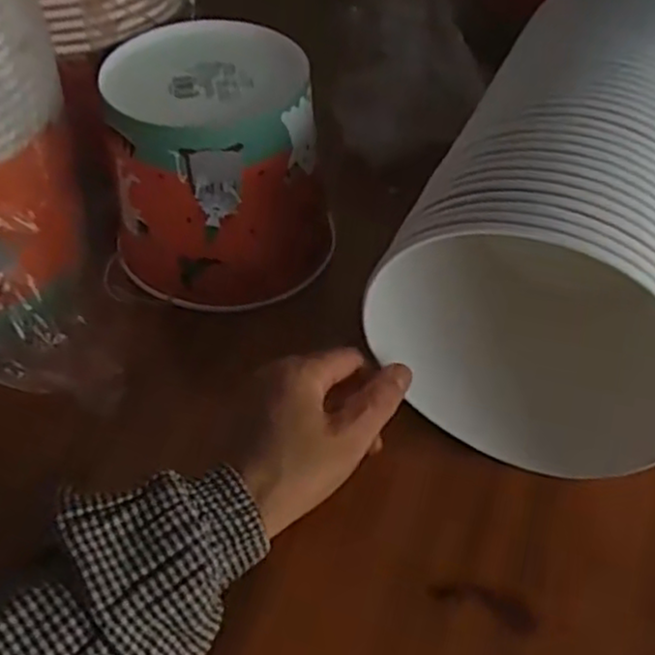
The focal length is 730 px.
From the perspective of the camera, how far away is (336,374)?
14.88 inches

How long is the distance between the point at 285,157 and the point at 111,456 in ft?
0.68

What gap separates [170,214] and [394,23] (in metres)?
0.28

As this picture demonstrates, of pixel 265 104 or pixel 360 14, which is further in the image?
pixel 360 14

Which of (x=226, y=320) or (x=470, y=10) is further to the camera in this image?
(x=470, y=10)

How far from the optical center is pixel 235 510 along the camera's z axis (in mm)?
332

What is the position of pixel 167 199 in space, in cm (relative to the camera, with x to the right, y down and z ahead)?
(-9.9, -7.9, 45.1)

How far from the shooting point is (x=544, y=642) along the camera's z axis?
0.34m

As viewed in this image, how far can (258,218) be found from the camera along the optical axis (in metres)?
0.46

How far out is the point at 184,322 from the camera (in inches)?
19.22

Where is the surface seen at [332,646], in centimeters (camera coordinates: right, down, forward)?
(0.2, 15.0, 34.2)

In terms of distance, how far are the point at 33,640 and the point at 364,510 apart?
16.8 cm

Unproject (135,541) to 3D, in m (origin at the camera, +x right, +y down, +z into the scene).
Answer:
(-0.083, 0.093, 0.316)

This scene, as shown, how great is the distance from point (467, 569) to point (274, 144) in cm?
26.3

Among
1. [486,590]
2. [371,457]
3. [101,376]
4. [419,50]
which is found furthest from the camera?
[419,50]

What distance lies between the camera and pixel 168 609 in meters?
0.31

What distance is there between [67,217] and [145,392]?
0.385 feet

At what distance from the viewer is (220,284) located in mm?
486

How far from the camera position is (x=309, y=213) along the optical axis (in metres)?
0.49

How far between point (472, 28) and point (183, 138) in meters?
0.42

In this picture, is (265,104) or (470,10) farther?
(470,10)

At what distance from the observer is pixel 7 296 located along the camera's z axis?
42.0cm

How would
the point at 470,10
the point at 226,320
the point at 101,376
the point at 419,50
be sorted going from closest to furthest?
the point at 101,376, the point at 226,320, the point at 419,50, the point at 470,10
